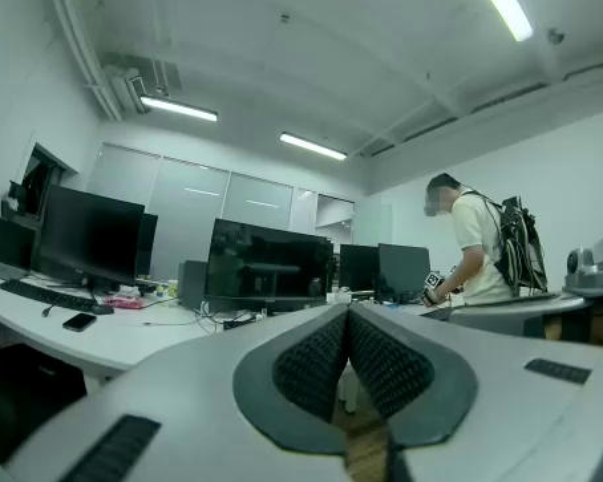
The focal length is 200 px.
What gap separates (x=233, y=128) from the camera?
3.346 m

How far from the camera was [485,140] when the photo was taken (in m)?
1.910

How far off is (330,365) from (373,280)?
4.908 ft

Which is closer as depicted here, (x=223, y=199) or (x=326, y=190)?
(x=223, y=199)

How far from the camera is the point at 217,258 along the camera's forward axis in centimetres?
90.6

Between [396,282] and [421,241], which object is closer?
[396,282]

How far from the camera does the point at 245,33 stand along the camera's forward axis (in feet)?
5.781

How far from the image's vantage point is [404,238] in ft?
10.308

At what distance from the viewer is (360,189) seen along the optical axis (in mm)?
4330

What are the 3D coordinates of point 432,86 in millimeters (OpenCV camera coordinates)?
(1672, -2026, 1802)

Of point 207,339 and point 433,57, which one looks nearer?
point 207,339

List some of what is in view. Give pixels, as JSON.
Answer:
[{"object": "backpack", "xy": [519, 248]}]

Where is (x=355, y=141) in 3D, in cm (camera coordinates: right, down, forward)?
(112.3, -216.1, 389.0)

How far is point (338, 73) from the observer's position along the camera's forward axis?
87.66 inches

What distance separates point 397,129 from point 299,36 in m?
2.510

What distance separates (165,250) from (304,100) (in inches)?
128.42

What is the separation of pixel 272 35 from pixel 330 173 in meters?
2.755

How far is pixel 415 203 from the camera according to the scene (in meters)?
3.025
